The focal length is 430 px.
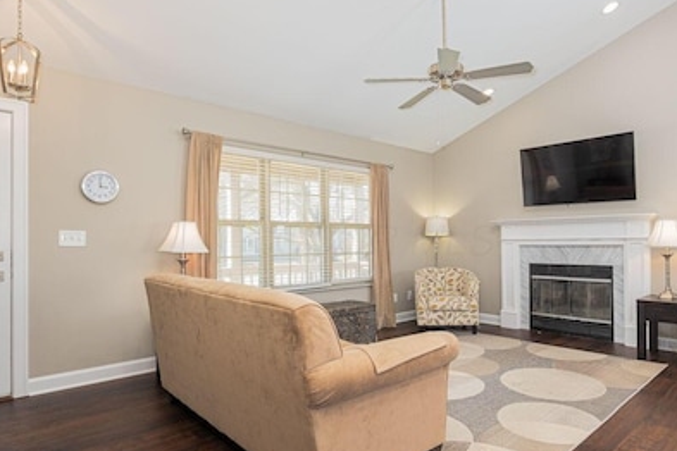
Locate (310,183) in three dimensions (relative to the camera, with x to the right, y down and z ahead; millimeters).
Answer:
(-295, -508, 5443)

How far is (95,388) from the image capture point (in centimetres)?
372

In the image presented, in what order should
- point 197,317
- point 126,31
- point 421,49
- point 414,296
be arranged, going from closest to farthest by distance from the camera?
point 197,317 → point 126,31 → point 421,49 → point 414,296

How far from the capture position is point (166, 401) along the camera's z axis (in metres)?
3.37

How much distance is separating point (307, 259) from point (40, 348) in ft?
8.77

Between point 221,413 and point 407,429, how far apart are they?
111 cm

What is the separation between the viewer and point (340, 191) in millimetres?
5722

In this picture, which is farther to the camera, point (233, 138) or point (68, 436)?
point (233, 138)

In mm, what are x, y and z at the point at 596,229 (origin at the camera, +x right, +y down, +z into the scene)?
(3029, 58, 4711)

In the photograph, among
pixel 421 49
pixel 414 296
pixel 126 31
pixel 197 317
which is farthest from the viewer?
pixel 414 296

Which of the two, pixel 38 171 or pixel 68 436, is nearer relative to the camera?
pixel 68 436

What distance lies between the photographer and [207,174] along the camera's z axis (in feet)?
14.7

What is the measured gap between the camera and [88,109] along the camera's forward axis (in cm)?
395

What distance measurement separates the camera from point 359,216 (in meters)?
5.91

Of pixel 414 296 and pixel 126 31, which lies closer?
pixel 126 31

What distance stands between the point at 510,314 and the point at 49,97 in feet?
17.6

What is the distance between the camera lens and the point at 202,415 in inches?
109

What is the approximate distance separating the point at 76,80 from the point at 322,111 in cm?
232

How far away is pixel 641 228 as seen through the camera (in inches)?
172

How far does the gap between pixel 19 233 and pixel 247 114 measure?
7.53 feet

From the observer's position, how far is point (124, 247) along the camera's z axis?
13.4 ft

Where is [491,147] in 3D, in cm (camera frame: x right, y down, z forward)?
(220, -109, 592)

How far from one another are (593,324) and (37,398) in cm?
550
